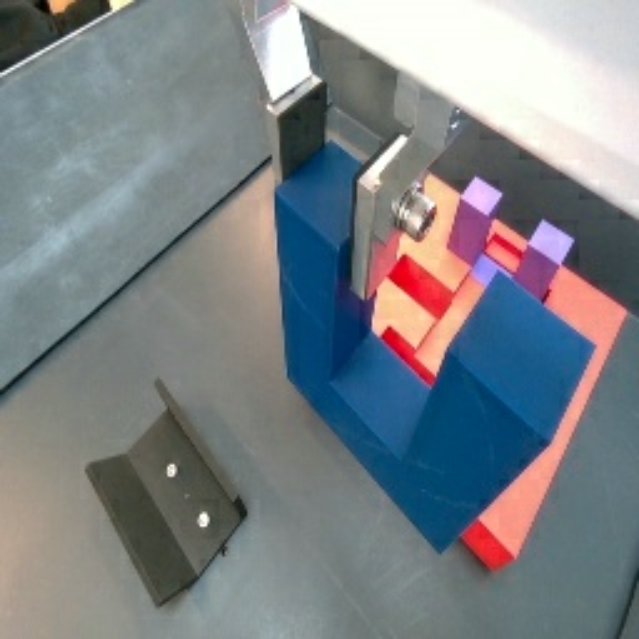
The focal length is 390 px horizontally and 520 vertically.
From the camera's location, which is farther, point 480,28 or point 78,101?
point 78,101

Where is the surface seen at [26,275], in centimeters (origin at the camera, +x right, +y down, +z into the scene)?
(-32.1, -3.7, 43.3)

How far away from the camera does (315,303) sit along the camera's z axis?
0.150m

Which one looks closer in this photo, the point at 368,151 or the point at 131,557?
the point at 131,557

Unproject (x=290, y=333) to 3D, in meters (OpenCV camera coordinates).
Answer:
(-0.010, 0.005, 0.179)

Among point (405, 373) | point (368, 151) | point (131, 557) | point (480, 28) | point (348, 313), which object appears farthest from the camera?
point (368, 151)

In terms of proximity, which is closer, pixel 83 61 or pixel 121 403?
pixel 121 403

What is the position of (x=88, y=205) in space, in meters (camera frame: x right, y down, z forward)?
(-0.268, -0.102, 0.463)

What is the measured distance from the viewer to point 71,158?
0.454 metres

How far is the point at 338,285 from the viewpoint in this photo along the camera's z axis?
135 millimetres

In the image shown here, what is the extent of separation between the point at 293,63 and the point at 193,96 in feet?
1.495

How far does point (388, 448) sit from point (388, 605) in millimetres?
220

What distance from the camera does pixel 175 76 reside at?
0.511 metres

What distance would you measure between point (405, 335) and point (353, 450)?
201mm

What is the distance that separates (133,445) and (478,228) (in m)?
0.379

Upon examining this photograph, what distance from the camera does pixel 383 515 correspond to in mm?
359

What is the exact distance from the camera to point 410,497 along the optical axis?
6.61 inches

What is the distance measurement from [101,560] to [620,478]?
1.596 feet

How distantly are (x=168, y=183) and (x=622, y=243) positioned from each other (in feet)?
1.779

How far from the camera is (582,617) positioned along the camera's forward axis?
12.54 inches

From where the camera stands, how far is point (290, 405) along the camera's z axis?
16.10 inches

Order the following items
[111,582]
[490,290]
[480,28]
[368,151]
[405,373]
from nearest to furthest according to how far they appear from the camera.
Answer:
[480,28]
[490,290]
[405,373]
[111,582]
[368,151]

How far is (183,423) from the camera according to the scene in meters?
0.352
